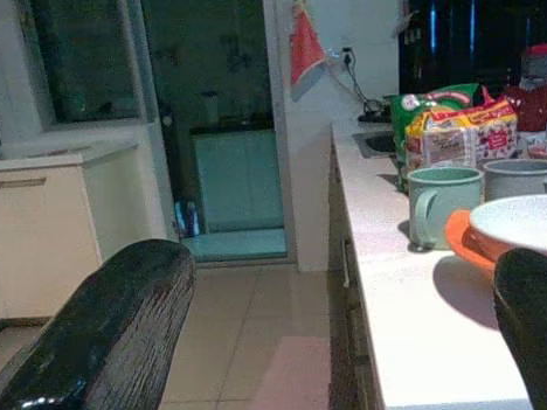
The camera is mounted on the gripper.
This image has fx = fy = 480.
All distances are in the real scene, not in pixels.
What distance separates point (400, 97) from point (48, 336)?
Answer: About 74.6 cm.
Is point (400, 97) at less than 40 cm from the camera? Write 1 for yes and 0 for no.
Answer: 0
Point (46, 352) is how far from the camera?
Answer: About 6.4 cm.
